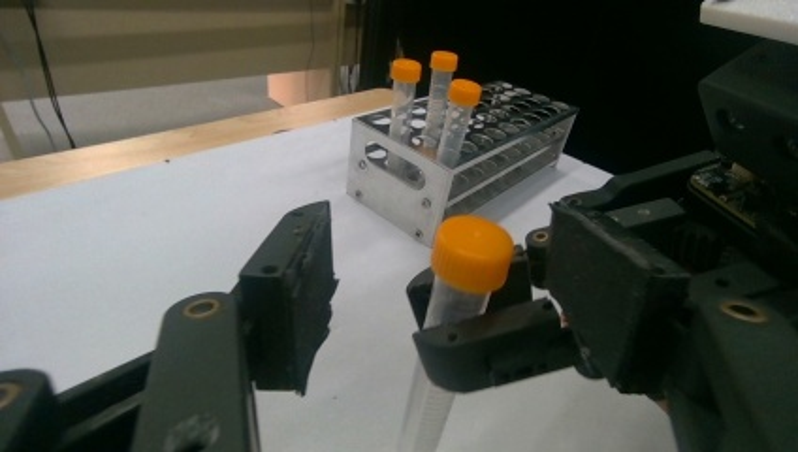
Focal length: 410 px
* **the orange cap seen at (473,249) width, estimated:** 0.8 in.
